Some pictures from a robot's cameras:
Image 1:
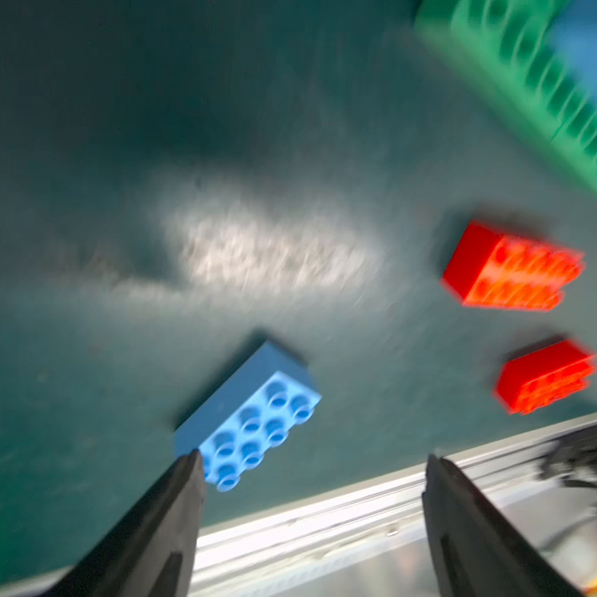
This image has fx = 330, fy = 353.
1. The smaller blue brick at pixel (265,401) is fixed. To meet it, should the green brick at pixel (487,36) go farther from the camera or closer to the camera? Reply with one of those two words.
farther
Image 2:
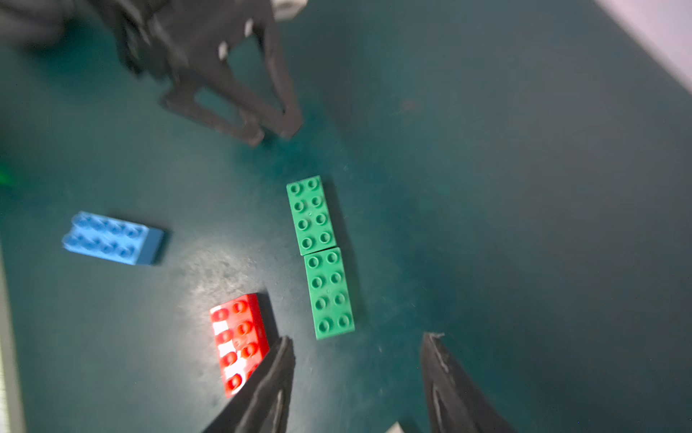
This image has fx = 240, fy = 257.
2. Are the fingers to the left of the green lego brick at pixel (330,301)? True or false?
false
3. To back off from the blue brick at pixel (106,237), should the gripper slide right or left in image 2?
right
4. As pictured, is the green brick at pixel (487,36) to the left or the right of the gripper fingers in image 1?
right
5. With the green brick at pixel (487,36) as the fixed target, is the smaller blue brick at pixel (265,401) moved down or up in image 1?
up
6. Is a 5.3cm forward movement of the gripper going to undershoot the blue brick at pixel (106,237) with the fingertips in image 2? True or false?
true
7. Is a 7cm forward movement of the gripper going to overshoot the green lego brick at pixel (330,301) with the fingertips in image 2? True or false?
false
